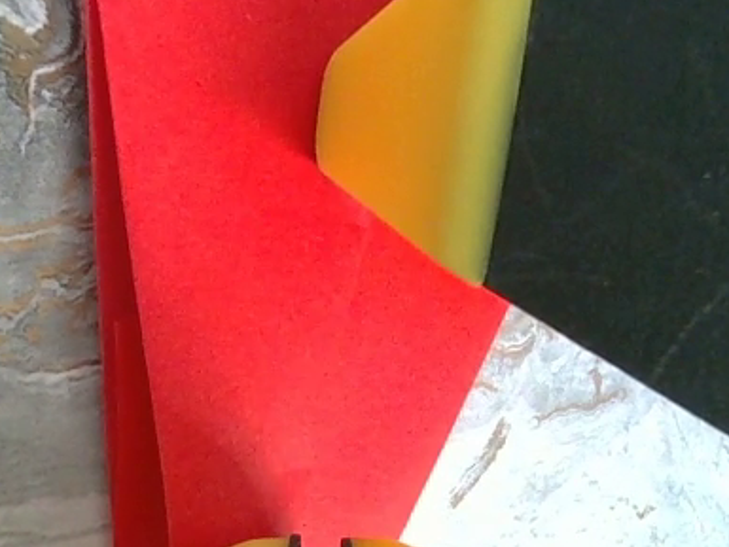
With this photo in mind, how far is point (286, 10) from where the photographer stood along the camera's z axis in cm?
10.6

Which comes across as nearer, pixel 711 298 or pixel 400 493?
pixel 711 298

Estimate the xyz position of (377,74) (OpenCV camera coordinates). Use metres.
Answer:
(0.001, -0.023, 0.086)

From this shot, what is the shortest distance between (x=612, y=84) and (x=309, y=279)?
56 millimetres

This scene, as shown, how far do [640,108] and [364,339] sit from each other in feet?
0.214

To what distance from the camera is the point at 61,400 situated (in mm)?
85

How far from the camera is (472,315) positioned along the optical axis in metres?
0.142

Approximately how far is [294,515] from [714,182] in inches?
3.06

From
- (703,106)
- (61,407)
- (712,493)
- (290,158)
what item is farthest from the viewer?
(712,493)

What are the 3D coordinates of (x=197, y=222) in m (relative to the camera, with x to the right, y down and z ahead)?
(-0.022, -0.007, 0.097)

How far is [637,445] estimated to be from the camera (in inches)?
8.31

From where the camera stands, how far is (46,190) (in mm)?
84

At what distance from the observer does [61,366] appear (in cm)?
8.5

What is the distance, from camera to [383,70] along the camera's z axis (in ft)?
0.280

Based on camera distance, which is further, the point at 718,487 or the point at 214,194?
the point at 718,487

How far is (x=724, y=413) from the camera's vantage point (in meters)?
0.065

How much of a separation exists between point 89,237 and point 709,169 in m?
0.066
